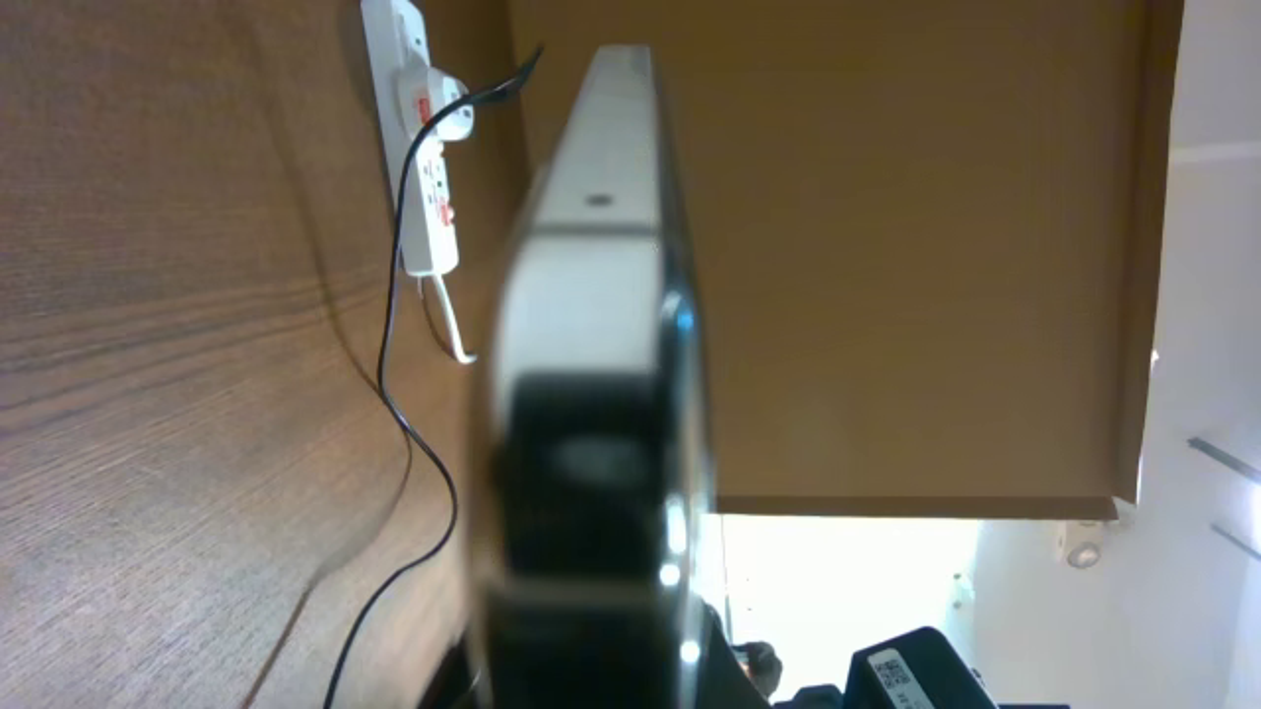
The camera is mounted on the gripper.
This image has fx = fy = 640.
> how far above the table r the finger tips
22.5 centimeters
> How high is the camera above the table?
24.2 centimeters
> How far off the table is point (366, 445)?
0.0 centimeters
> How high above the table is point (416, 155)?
2.5 centimeters
